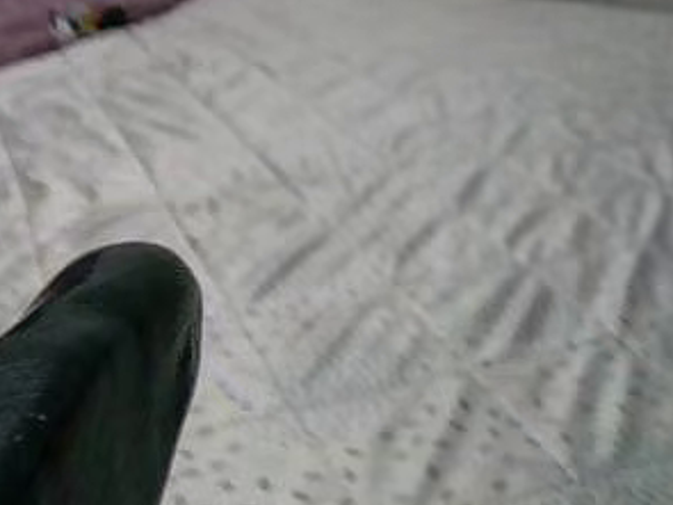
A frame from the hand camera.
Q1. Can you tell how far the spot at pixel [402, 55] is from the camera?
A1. 42.2 inches

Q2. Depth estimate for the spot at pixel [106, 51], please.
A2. 42.7 inches

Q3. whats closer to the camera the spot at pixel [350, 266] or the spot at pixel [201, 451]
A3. the spot at pixel [201, 451]

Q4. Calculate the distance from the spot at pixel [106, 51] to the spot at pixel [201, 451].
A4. 29.7 inches

